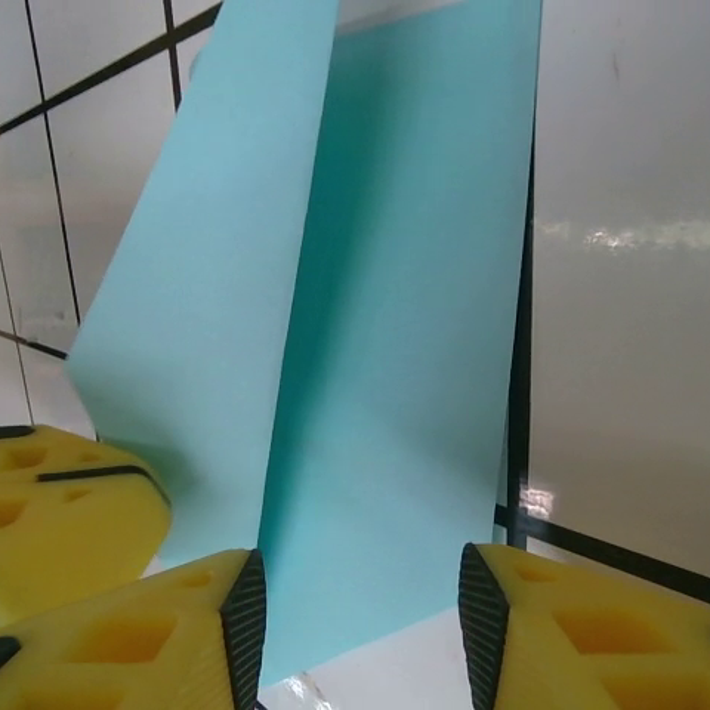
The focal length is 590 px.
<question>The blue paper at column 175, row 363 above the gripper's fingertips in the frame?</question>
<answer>Yes.</answer>
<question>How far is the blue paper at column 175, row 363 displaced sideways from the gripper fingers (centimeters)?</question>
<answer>Best guess: 3.9 centimeters to the left.</answer>
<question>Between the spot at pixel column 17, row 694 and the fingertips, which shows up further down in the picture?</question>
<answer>The spot at pixel column 17, row 694 is further down in the picture.</answer>
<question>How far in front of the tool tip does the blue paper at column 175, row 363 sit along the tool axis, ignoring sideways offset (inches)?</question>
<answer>Roughly 1.6 inches.</answer>
